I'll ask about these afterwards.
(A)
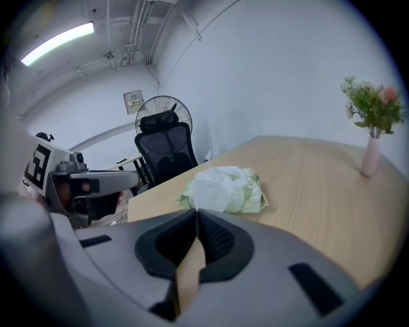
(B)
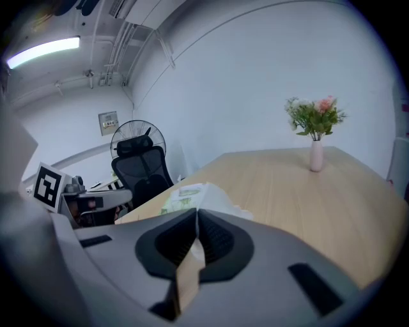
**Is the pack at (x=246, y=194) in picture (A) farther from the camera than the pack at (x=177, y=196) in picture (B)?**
no

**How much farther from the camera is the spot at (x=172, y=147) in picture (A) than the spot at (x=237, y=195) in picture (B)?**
572mm

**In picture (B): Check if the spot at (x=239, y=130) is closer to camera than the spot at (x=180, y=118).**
yes

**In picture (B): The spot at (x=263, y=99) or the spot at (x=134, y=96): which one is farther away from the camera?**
the spot at (x=134, y=96)

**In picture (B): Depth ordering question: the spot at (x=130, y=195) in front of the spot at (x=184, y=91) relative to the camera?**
yes

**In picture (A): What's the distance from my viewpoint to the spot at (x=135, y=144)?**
around 750mm

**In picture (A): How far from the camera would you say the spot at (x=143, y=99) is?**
around 1899mm

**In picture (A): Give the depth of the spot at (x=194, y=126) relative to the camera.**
around 1522mm

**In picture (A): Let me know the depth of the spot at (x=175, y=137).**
around 882mm

